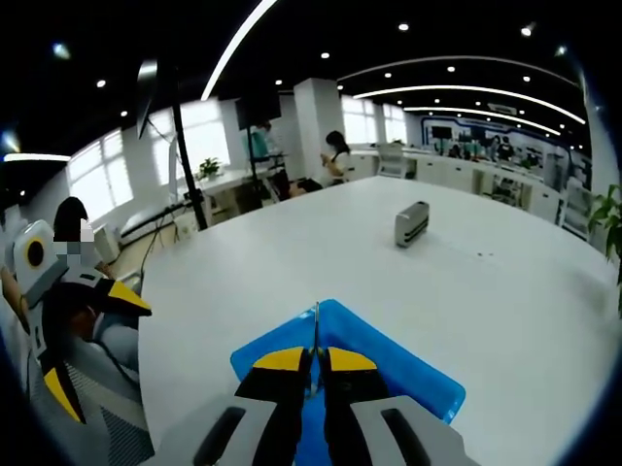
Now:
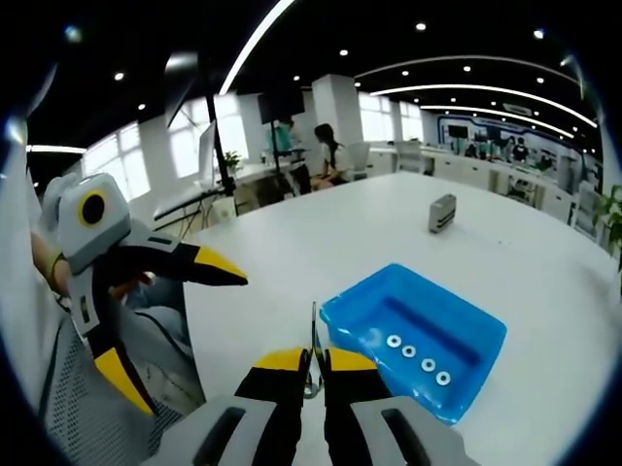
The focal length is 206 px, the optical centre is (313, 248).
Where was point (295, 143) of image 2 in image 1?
[272, 148]
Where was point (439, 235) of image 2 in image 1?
[408, 250]
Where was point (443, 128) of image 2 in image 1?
[427, 129]
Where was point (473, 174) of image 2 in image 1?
[457, 174]
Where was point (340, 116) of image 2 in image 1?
[321, 119]
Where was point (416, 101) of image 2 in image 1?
[399, 103]
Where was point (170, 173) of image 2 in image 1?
[153, 180]
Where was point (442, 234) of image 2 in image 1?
[411, 248]
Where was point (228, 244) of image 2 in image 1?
[185, 263]
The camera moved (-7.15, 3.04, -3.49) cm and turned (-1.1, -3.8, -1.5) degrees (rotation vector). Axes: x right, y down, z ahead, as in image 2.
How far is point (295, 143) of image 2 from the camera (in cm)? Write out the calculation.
In image 1: (272, 148)
Lens distortion: too large to triangulate
Estimated depth ≈ 181.3 cm
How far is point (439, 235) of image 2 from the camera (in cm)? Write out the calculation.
In image 1: (408, 250)
Lens distortion: too large to triangulate
Estimated depth ≈ 39.3 cm
